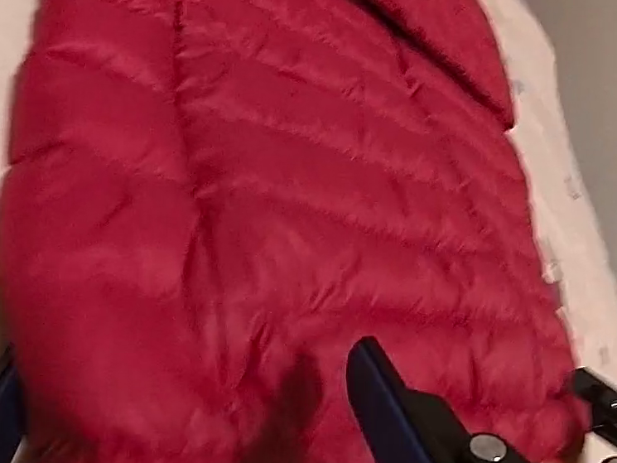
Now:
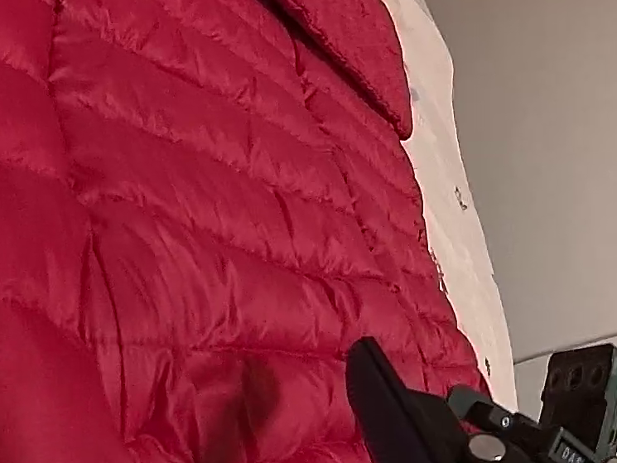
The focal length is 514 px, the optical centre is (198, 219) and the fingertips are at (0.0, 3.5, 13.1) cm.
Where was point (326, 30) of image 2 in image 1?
[424, 27]
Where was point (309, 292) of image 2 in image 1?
[423, 264]
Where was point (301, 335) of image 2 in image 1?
[414, 302]
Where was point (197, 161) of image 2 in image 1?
[313, 151]
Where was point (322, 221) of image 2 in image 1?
[434, 202]
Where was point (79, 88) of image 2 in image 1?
[203, 95]
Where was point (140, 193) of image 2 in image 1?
[257, 183]
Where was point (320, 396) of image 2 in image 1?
[434, 358]
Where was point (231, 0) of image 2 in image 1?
[332, 6]
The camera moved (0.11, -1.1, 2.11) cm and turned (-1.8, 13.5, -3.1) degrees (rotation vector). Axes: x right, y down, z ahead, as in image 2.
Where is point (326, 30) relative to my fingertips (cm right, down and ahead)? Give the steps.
In image 1: (424, 27)
Lens distortion: too large to triangulate
Estimated depth ≈ 31.6 cm
Right of the camera ≈ 8.5 cm
Down from the camera ≈ -12.5 cm
From the fingertips = (right, down, depth) - fingertips = (8.5, -12.5, 31.6) - (0.0, 3.5, 13.1) = (8.5, -16.0, 18.5) cm
Would the fingertips close on that exact spot? no
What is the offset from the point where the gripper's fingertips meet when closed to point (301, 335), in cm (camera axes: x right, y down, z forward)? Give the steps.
In image 1: (414, 302)
Lens distortion: too large to triangulate
Estimated depth ≈ 16.5 cm
Right of the camera = (x - centre x) * depth / focal length = (301 - 198) * 16.5 / 514 = 3.3 cm
Down from the camera = (y - centre y) * depth / focal length = (335 - 219) * 16.5 / 514 = 3.7 cm
From the fingertips = (right, down, depth) - fingertips = (3.3, 3.7, 16.5) - (0.0, 3.5, 13.1) = (3.3, 0.2, 3.4) cm
Would the fingertips close on that exact spot? no
